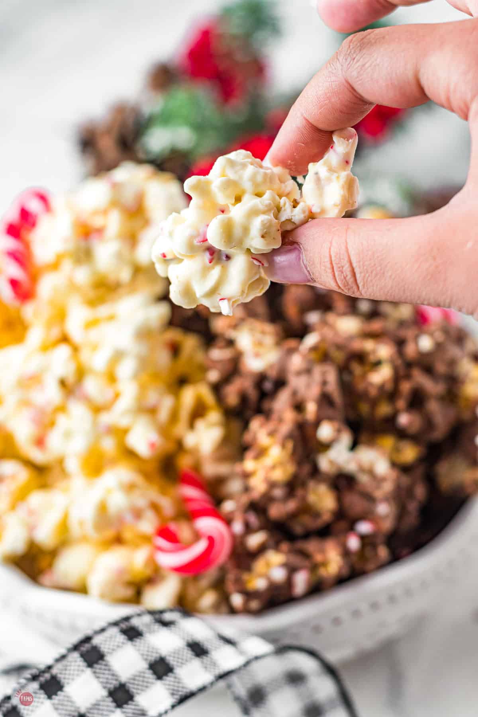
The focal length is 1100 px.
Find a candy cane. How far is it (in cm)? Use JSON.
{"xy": [205, 527], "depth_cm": 40.2}
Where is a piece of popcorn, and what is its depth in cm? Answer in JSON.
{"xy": [245, 224], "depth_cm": 29.9}
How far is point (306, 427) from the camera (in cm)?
40.0
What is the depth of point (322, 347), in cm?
41.0
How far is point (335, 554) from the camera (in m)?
0.402
